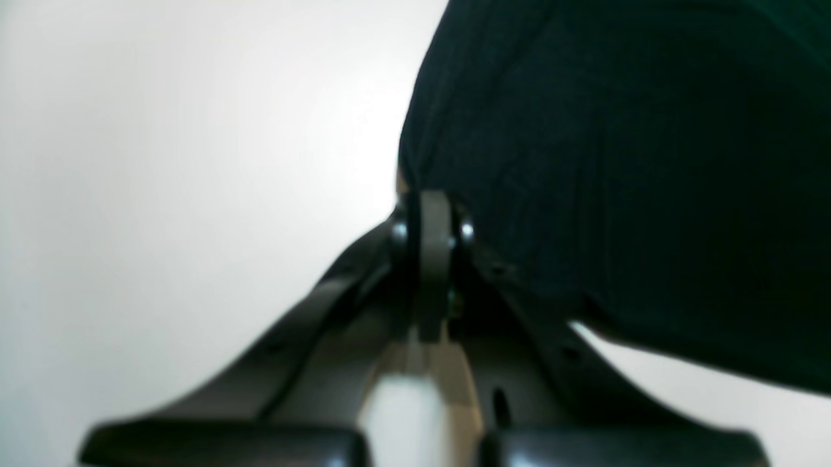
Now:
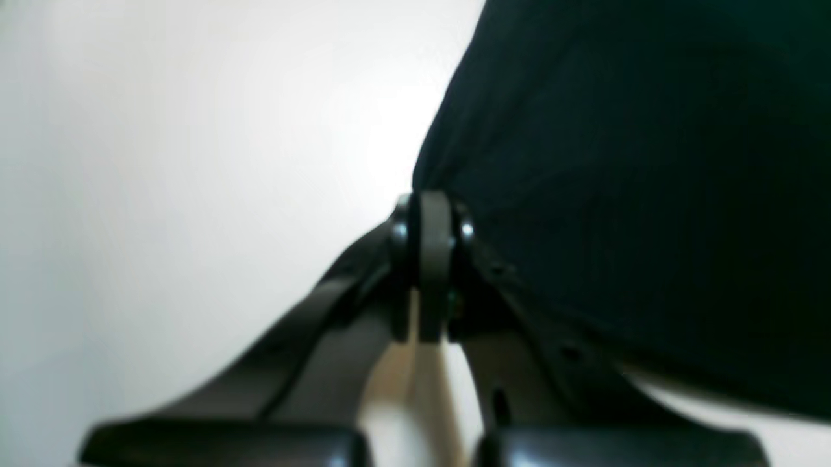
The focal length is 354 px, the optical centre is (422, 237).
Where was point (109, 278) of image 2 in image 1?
[40, 265]
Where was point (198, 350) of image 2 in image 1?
[142, 346]
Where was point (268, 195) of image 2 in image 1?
[223, 168]
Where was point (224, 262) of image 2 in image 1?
[173, 244]
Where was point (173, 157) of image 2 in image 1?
[113, 126]
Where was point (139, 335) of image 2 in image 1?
[74, 329]
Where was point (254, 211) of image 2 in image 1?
[206, 186]
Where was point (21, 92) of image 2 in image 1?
out of view
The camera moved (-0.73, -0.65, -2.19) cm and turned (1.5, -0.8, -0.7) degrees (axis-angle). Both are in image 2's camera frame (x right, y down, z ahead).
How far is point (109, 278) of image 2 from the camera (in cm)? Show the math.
Match in image 1: (40, 265)
Lens distortion: too large to triangulate
Estimated depth ≈ 17.2 cm
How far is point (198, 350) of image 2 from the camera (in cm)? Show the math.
Match in image 1: (142, 346)
Lens distortion: small
Corrected for the turn = (142, 346) rotated by (-1.5, 0.8, 0.7) degrees = (146, 352)
Shift in x = 146 - 198 = -52 px
Pixels from centre = 146 - 422 = -276 px
Depth = (focal length · move right - pixels from centre · move ahead) / shift = (354 · (-0.73) - (-276) · (-2.19)) / (-52) = (-258.42 - 604.44) / (-52) = -862.86 / (-52) = 16.6 cm
